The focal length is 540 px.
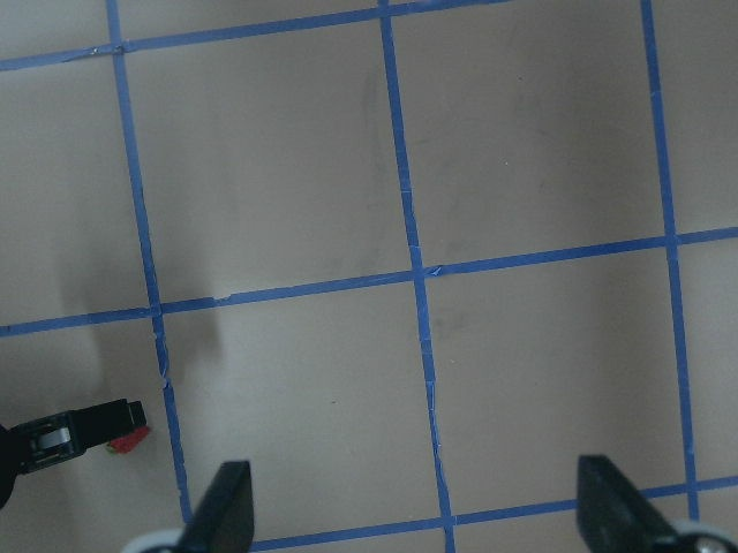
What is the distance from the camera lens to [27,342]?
0.49 meters

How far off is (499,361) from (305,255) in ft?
0.68

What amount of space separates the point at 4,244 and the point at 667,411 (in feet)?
2.08

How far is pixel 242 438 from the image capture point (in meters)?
0.50

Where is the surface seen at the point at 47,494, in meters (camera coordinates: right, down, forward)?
(-0.305, 0.205, 0.502)

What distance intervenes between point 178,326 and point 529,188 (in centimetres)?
34.6

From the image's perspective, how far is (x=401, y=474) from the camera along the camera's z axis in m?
0.51

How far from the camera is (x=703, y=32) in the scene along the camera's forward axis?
18.83 inches

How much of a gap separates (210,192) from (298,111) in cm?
10.8

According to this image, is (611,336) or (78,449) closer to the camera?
(78,449)

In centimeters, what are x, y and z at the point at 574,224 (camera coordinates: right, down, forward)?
(18.7, -5.0, 49.0)

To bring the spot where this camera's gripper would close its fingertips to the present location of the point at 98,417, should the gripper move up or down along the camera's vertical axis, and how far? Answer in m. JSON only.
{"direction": "down", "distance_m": 0.043}

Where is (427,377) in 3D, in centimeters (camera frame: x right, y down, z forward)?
(5.3, 9.2, 49.9)

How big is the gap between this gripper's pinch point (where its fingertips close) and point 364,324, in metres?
0.34

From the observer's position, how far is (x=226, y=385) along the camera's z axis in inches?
19.58

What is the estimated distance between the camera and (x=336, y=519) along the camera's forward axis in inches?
19.99

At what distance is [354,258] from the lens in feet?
1.61

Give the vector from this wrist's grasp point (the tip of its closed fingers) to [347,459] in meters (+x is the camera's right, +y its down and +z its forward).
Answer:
(-0.034, 0.113, 0.343)

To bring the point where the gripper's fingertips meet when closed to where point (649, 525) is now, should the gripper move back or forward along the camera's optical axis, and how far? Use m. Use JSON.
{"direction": "back", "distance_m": 0.050}

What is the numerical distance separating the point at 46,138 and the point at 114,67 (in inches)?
3.51

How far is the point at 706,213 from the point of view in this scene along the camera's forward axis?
0.49 metres

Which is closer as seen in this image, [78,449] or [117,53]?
[78,449]

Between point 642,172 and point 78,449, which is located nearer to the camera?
point 78,449

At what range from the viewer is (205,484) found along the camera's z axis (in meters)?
0.50

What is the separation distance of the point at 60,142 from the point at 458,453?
1.518ft
